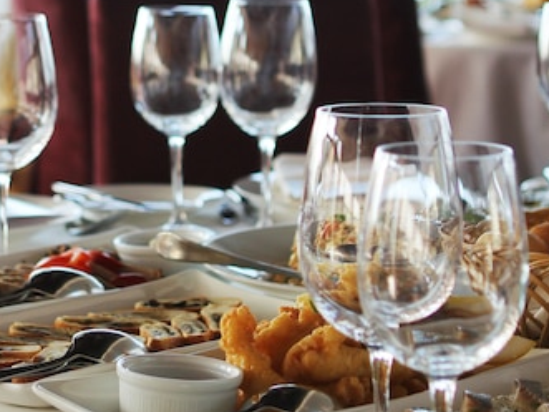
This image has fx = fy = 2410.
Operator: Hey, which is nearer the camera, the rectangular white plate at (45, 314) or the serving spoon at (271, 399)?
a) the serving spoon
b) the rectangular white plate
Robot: a
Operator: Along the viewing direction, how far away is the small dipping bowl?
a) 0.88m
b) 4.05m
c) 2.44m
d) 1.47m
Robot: d
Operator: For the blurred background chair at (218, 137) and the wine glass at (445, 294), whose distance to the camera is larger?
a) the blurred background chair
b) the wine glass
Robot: a
